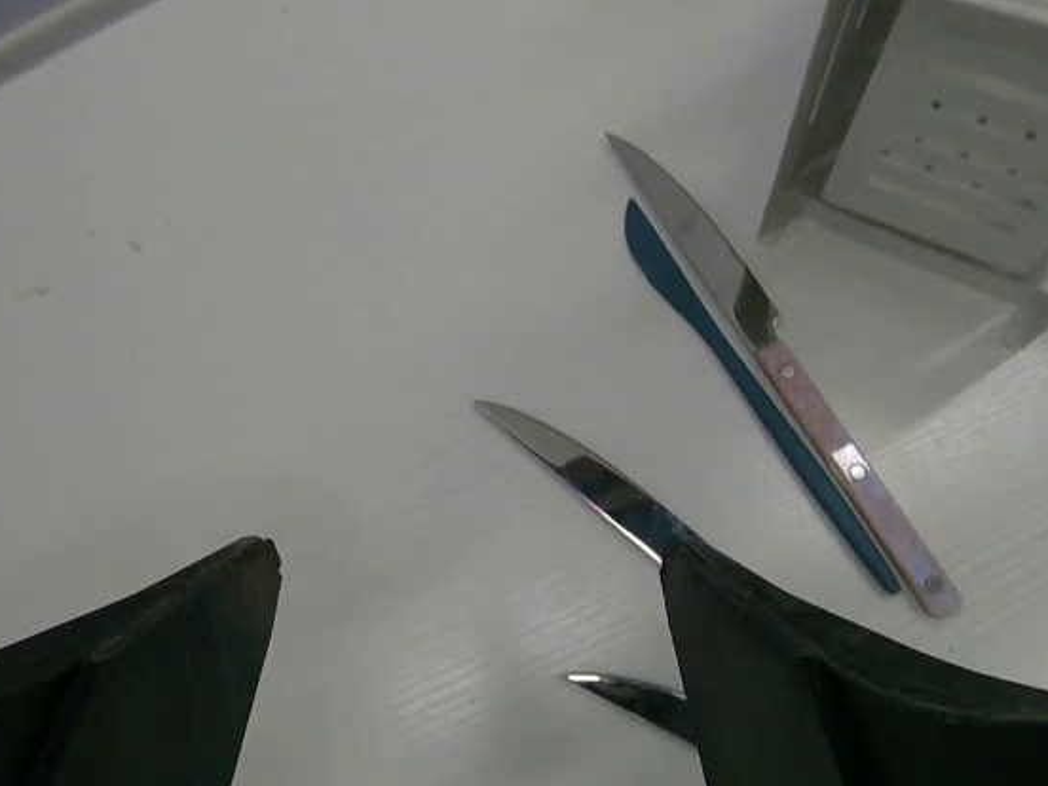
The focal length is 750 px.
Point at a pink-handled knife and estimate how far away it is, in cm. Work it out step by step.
Position in the image: (737, 293)
Edges: (640, 150), (954, 614)
Size in the image = sqrt((954 - 640)^2 + (614 - 150)^2) = 560 px
Actual size: about 22.1 cm
Depth = focal length * actual size / size in the image = 750 * 22.1 / 560 = 29.6 cm
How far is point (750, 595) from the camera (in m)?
0.106
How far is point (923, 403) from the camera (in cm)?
27.7
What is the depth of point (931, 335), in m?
0.283
